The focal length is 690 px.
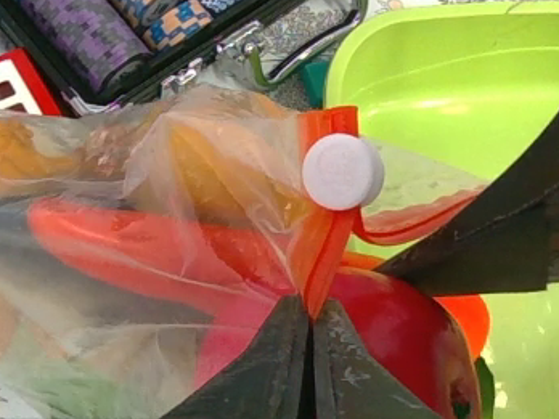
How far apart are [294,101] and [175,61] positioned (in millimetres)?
86

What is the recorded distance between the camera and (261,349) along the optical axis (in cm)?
10.9

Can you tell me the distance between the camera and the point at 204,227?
0.170m

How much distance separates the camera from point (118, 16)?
389mm

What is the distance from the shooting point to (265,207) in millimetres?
161

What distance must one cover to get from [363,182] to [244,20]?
0.295 m

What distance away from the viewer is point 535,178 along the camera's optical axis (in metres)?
0.142

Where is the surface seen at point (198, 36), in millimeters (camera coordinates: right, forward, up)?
(-45, 397, 98)

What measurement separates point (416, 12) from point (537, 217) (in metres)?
0.263

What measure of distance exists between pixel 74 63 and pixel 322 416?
1.104 feet

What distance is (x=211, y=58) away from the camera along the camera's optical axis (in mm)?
407

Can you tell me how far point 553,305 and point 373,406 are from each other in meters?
0.400

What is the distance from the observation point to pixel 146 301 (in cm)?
17.9

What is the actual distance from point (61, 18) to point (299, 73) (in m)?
0.150

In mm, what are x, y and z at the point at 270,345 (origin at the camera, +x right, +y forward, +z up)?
(-1, 109, -22)

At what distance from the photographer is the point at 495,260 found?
0.173 metres

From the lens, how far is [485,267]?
178 millimetres

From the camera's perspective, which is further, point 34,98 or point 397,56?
point 397,56

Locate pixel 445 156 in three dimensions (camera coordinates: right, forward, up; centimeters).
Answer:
(11.1, 45.3, 3.5)
